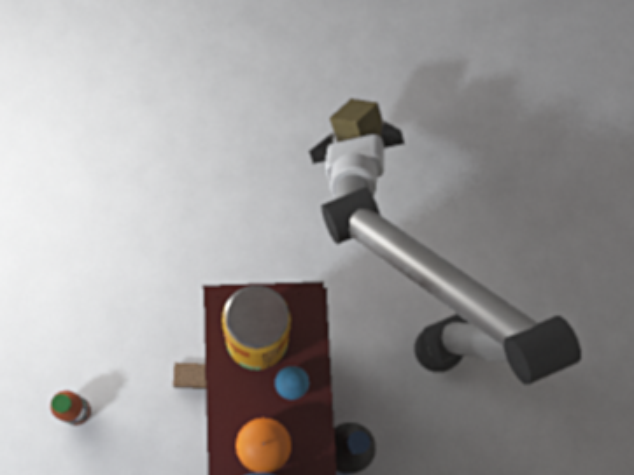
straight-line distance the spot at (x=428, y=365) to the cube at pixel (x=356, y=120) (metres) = 0.4
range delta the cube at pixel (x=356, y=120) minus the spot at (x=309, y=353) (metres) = 0.4
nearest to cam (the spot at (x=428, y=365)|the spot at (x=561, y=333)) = spot at (x=561, y=333)
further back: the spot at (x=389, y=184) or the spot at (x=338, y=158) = spot at (x=389, y=184)
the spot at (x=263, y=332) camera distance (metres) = 0.9
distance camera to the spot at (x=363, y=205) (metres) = 1.3
